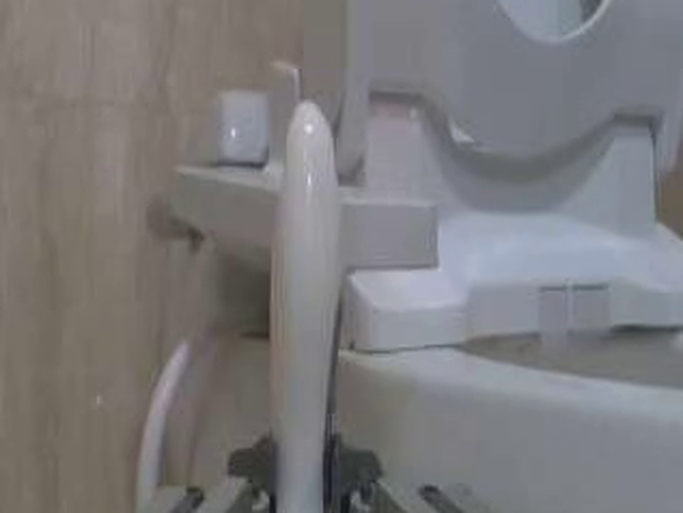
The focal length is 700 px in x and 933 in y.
**For this image, determine the depth of point [472, 304]. Reply in plain English.**
Somewhere near 0.575 metres.

**Now find how far point [477, 188] is from point [391, 76]. Reply in plain English.**
Just about 0.120 metres.

**Need depth of point [470, 82] from the camera. Reply in plain English.**
The camera is 0.593 metres from point [470, 82].

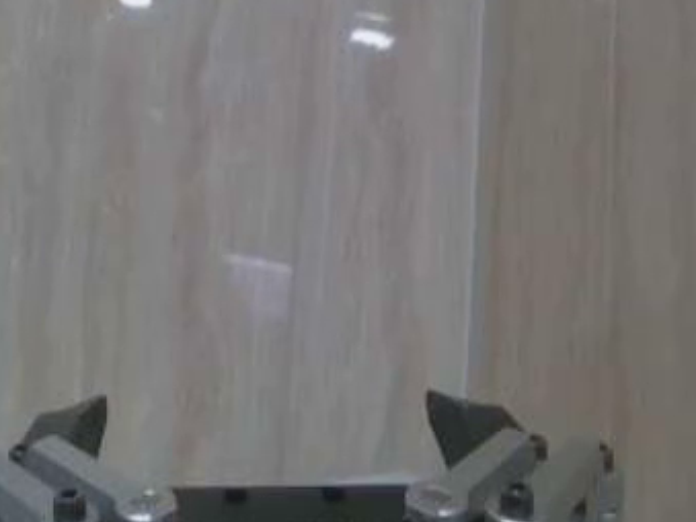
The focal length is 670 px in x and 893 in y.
**For this image, determine the depth of point [228, 105]. Reply in plain English.**
Somewhere near 0.654 metres.

**Now find how far point [101, 116] is from point [298, 120]. Reply in plain English.**
Just about 0.198 metres.

**Need depth of point [368, 453] from the camera. Reply in plain English.**
The camera is 0.690 metres from point [368, 453].

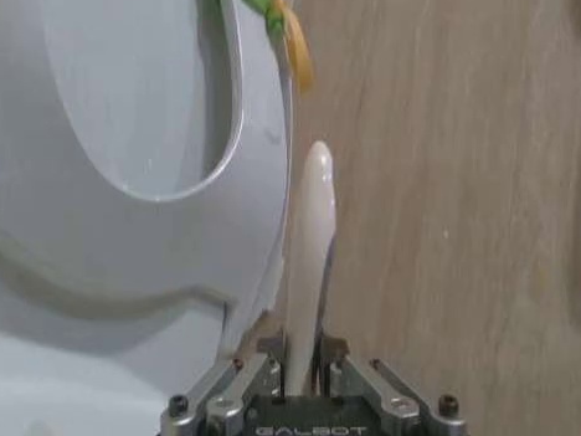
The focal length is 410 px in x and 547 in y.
**For this image, determine the depth of point [63, 327]. Reply in plain English.**
Somewhere near 0.340 metres.

**Now find how far point [132, 241] is from point [63, 327]. Reply in plain English.**
Just about 0.078 metres.

**Need depth of point [400, 169] from the camera. Reply in plain English.**
The camera is 0.761 metres from point [400, 169].

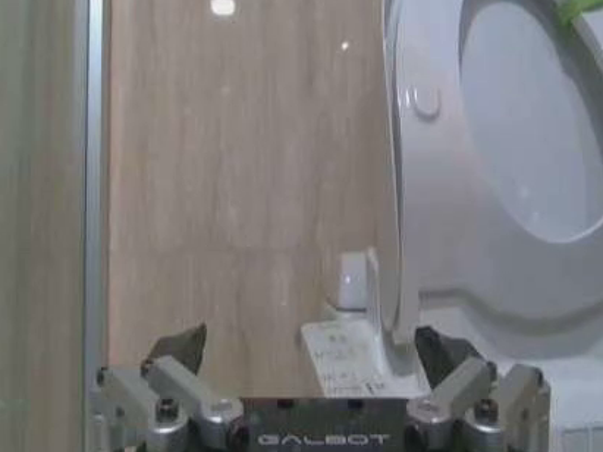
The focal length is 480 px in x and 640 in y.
**For this image, determine the depth of point [421, 288]. Reply in plain English.**
Somewhere near 0.561 metres.

**Now find how far point [421, 288] is from point [87, 165]. Reply in plain English.**
Just about 0.609 metres.

**Need depth of point [96, 244] from the camera. Reply in plain English.**
The camera is 0.846 metres from point [96, 244].

